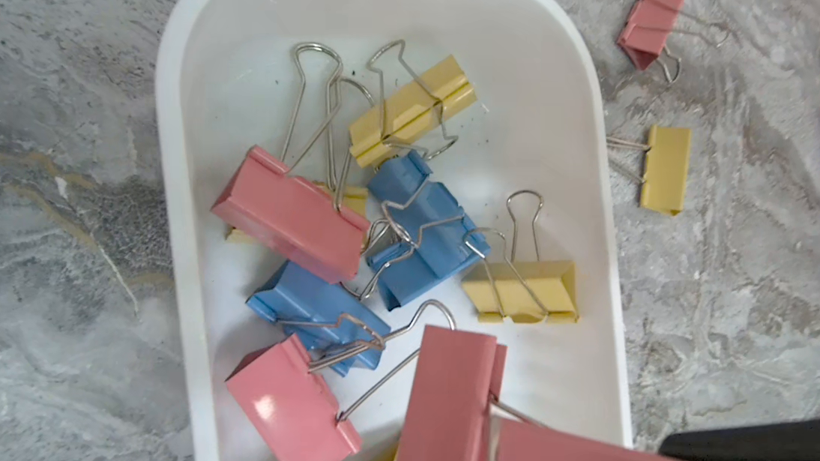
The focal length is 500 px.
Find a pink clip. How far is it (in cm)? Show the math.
Position in the image: (270, 204)
Edge pixels: (233, 177), (358, 261)
Size in the image = sqrt((358 - 233)^2 + (261 - 177)^2) = 151 px
True size ≈ 5.1 cm
Distance from the camera = focal length * true size / size in the image = 500 * 5.1 / 151 = 16.9 cm
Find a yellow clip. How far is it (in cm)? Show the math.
Position in the image: (414, 113)
Edge pixels: (351, 150), (465, 76)
Size in the image = sqrt((465 - 351)^2 + (150 - 76)^2) = 136 px
True size ≈ 5.2 cm
Distance from the camera = focal length * true size / size in the image = 500 * 5.2 / 136 = 19.1 cm
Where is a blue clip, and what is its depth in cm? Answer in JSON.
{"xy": [294, 297], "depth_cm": 18.4}
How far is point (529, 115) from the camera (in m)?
0.236
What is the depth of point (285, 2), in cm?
17.0
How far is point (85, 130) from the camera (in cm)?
17.3
